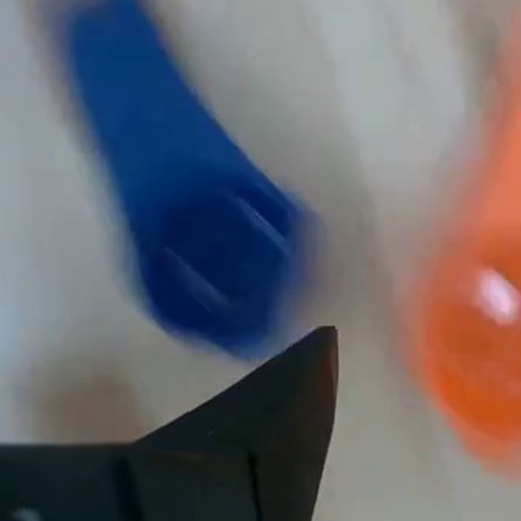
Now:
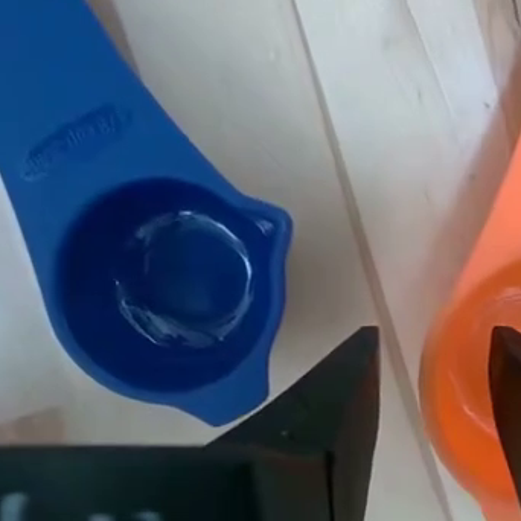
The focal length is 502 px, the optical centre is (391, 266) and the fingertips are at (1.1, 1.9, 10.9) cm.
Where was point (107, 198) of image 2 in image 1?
[178, 190]
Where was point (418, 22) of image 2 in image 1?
[419, 60]
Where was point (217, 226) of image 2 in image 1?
[256, 215]
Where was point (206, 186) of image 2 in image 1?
[252, 183]
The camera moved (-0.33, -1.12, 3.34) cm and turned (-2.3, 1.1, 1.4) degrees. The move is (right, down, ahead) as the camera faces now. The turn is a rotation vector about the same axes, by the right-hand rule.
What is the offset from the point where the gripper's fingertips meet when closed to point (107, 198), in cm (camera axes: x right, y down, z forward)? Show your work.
Same point in image 1: (178, 190)
Lens distortion: small
Corrected for the turn = (178, 190) rotated by (2.3, -1.1, -1.4) degrees = (163, 174)
Shift in x = 163 - 107 = 56 px
Pixels from centre = 163 - 391 = -228 px
Depth = (focal length * move right - pixels from centre * move ahead) / shift = (502 * (-0.33) - (-228) * 3.34) / 56 = (-165.66 - (-761.52)) / 56 = 595.86 / 56 = 10.6 cm
Right of the camera = (x - centre x) * depth / focal length = (107 - 391) * 10.6 / 502 = -6.0 cm
Down from the camera = (y - centre y) * depth / focal length = (198 - 266) * 10.6 / 502 = -1.4 cm
From the fingertips = (right, down, depth) - fingertips = (-6.0, -1.4, 10.6) - (1.1, 1.9, 10.9) = (-7.1, -3.3, -0.3) cm
Is that point where the fingertips would close? no
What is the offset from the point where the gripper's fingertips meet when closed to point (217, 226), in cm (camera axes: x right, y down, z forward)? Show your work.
Same point in image 1: (256, 215)
Lens distortion: small
Corrected for the turn = (256, 215) rotated by (2.3, -1.1, -1.4) degrees = (243, 198)
Shift in y = 198 - 226 = -28 px
Pixels from centre = 198 - 266 = -68 px
Depth = (focal length * move down - pixels from centre * move ahead) / shift = (502 * (-1.12) - (-68) * 3.34) / (-28) = (-562.24 - (-227.12)) / (-28) = -335.12 / (-28) = 12.0 cm
Right of the camera = (x - centre x) * depth / focal length = (217 - 391) * 12.0 / 502 = -4.2 cm
Down from the camera = (y - centre y) * depth / focal length = (226 - 266) * 12.0 / 502 = -1.0 cm
From the fingertips = (right, down, depth) - fingertips = (-4.2, -1.0, 12.0) - (1.1, 1.9, 10.9) = (-5.3, -2.9, 1.1) cm
Is that point where the fingertips would close? no
